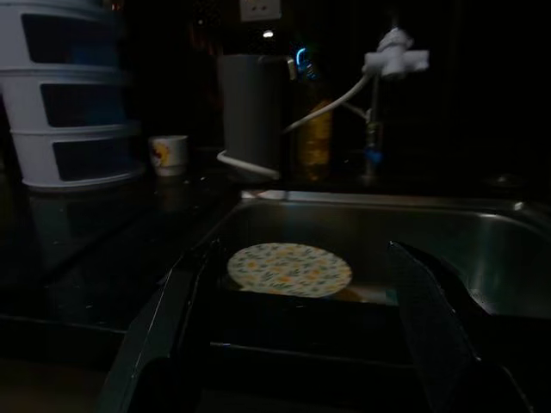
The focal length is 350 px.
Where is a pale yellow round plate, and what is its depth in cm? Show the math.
Position in the image: (299, 270)
Endpoints: (228, 263), (351, 274)
Size in the image = √((351 − 228)² + (274 − 263)²) = 123 px
Actual size ≈ 19.4 cm
Distance from the camera = focal length × actual size / size in the image = 350 × 19.4 / 123 = 55.2 cm
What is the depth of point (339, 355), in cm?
21.9
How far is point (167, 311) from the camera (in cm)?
7.4
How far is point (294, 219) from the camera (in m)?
0.679
